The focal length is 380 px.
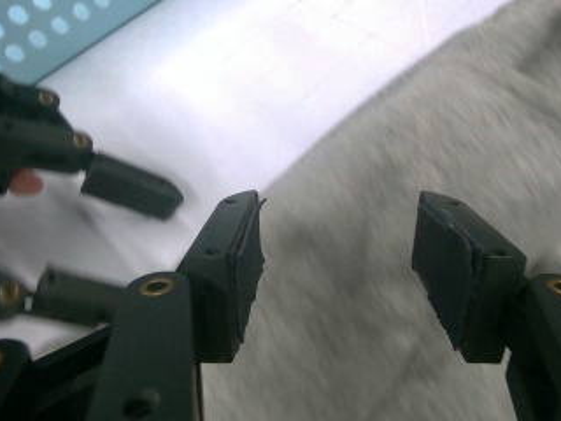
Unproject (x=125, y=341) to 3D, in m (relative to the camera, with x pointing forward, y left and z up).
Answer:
(0.058, 0.023, -0.019)

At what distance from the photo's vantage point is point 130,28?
260 millimetres

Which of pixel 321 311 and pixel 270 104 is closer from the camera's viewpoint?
pixel 321 311

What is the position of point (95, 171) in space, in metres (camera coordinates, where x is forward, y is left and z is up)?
(0.163, 0.076, 0.016)

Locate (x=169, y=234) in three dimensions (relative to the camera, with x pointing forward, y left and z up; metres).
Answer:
(0.184, 0.052, -0.011)

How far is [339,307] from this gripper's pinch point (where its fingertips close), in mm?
52

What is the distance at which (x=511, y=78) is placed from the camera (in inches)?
7.17

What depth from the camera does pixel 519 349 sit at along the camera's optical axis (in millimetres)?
67

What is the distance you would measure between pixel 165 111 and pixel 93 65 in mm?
68

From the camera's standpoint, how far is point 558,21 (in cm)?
18.8

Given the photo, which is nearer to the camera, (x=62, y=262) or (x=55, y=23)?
(x=62, y=262)

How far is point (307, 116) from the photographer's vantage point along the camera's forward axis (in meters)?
0.204

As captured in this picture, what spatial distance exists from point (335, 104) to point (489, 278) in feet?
0.504

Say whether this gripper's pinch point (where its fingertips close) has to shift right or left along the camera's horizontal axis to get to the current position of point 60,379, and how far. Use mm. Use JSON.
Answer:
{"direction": "left", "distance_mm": 53}

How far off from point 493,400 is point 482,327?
0.069m

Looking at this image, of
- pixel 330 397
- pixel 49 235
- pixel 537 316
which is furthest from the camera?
pixel 49 235

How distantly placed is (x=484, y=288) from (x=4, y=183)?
183mm

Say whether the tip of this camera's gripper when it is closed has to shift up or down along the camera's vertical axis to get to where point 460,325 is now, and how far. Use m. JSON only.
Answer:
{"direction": "down", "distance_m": 0.018}

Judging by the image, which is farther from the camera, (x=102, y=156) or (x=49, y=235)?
(x=49, y=235)

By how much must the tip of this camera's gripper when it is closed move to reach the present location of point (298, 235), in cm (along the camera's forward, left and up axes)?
(5.1, 0.9, -0.4)

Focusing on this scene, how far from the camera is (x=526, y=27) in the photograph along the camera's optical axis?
0.188m

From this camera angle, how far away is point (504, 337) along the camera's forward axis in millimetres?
72

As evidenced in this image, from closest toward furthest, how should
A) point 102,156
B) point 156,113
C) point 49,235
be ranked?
point 102,156
point 49,235
point 156,113

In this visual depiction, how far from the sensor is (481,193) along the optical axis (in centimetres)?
16.1

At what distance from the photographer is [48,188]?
0.207 metres

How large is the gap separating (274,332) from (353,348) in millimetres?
31

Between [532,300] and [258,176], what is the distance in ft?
0.470
